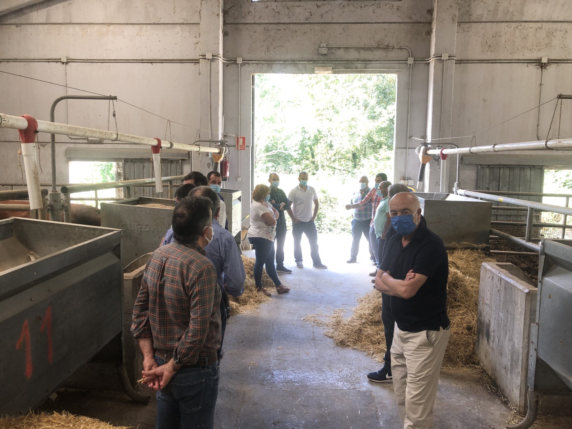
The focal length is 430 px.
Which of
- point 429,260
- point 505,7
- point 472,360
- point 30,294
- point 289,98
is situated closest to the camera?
point 30,294

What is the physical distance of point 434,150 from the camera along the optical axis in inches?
309

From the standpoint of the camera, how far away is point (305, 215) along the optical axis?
302 inches

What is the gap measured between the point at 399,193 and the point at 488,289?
1.77 m

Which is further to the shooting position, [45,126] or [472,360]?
[472,360]

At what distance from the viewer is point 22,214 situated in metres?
5.09

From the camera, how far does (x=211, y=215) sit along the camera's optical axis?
204 cm

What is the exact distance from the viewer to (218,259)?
2.80 meters

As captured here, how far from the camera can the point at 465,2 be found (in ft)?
29.3

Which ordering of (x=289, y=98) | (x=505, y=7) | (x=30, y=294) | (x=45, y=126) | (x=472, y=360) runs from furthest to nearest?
(x=289, y=98), (x=505, y=7), (x=472, y=360), (x=45, y=126), (x=30, y=294)

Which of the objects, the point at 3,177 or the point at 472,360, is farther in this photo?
the point at 3,177

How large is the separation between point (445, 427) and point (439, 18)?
812 cm

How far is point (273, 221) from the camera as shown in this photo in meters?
5.63

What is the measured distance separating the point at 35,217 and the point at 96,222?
227 centimetres

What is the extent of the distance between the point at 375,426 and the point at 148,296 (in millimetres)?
1974

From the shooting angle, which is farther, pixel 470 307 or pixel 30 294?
pixel 470 307

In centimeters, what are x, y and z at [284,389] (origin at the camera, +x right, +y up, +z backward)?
(-1, -144, -357)

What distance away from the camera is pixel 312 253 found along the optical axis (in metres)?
7.81

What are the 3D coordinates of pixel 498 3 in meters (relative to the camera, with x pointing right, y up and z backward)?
(4.37, 4.34, -8.91)

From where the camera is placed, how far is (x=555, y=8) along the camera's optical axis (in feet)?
29.1

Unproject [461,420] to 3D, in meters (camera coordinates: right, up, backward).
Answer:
(1.27, -1.49, -3.14)

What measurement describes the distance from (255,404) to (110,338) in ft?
4.07

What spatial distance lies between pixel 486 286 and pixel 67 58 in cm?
963
